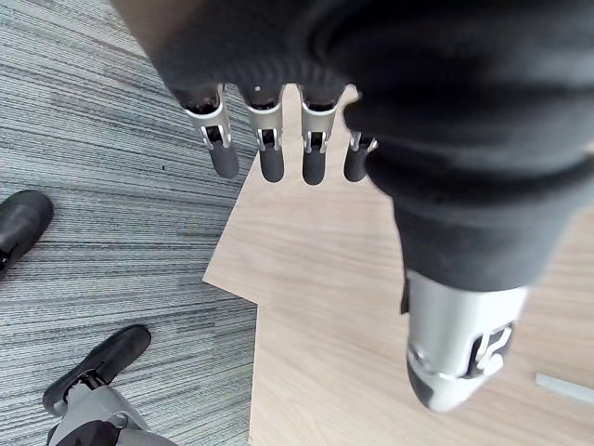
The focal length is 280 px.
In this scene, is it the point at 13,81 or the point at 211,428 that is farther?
the point at 211,428

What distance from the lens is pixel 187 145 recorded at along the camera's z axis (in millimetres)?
629

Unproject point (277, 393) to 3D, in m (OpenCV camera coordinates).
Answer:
(-0.062, 0.367, 0.636)

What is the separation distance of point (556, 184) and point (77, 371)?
26.72 inches

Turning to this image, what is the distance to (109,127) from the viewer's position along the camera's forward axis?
534 millimetres

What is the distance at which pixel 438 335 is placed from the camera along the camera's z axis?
0.063m

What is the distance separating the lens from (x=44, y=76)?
1.547 feet

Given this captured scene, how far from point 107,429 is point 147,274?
0.341m

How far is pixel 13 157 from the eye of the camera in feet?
1.481

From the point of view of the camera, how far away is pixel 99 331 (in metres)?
0.535

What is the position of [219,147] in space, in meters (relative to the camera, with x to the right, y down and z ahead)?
(-0.043, -0.042, 0.140)

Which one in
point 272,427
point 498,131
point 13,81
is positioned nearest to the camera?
point 498,131

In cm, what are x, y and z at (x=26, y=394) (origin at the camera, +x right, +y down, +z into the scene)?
(-47.5, 27.8, 46.7)

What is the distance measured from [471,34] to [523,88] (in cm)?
1.1

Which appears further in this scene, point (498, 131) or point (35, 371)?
point (35, 371)

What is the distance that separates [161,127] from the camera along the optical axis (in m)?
0.594

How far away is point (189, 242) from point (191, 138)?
235 mm

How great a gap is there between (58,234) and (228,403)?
1.788 ft

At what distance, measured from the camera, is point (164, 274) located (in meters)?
0.606

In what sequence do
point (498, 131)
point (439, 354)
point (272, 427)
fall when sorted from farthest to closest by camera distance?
point (272, 427) > point (439, 354) > point (498, 131)

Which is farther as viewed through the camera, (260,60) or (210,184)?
(210,184)

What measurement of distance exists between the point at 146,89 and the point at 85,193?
0.240 metres

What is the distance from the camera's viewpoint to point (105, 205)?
535 millimetres
